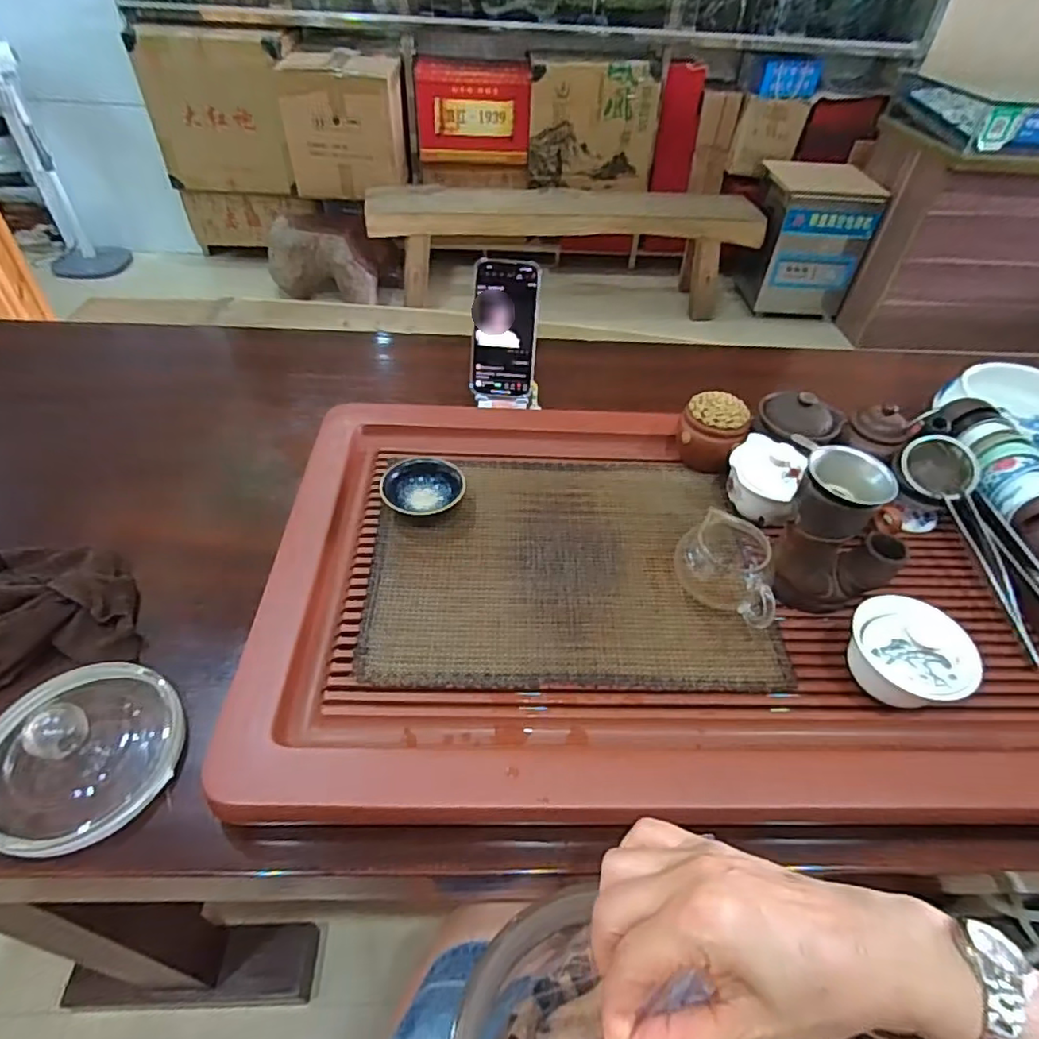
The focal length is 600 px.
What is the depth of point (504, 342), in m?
0.741
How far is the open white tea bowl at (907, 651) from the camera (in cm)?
49.2
